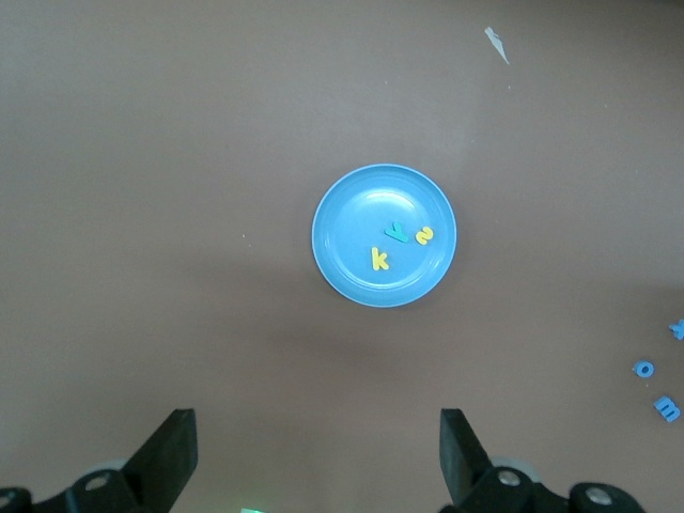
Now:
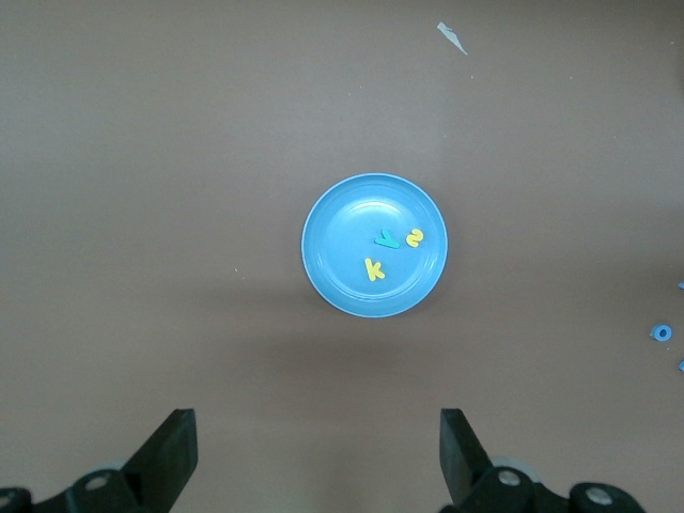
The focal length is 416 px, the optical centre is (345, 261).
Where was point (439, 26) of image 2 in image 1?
[487, 30]
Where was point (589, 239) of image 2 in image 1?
[592, 267]
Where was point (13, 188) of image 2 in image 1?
[34, 117]
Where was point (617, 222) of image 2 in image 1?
[622, 255]
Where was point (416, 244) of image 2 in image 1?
[424, 241]
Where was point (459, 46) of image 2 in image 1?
[502, 54]
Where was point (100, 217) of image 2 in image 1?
[118, 161]
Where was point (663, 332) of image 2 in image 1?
[645, 369]
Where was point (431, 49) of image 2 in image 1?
[474, 52]
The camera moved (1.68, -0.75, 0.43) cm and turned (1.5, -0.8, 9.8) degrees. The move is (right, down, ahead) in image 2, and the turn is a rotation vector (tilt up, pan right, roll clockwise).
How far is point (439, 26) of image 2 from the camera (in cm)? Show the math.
Same point in image 1: (487, 30)
Lens distortion: small
With the camera's turn undone = (487, 30) rotated by (-1.5, 0.8, -9.8) degrees = (451, 22)
Disparity in x = 451 - 439 = 12 px
Pixels from centre = 451 - 345 = 106 px
Depth = (focal length * move right - pixels from centre * move ahead) / disparity = (416 * 1.68 - 106 * 0.43) / 12 = (698.88 - 45.58) / 12 = 653.3 / 12 = 54.4 cm
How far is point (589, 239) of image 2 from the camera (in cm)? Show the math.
Same point in image 1: (592, 267)
Lens distortion: small
With the camera's turn undone = (592, 267) rotated by (-1.5, 0.8, -9.8) degrees = (598, 235)
Disparity in x = 598 - 589 = 9 px, too small to triangulate
Depth: about 58.8 cm
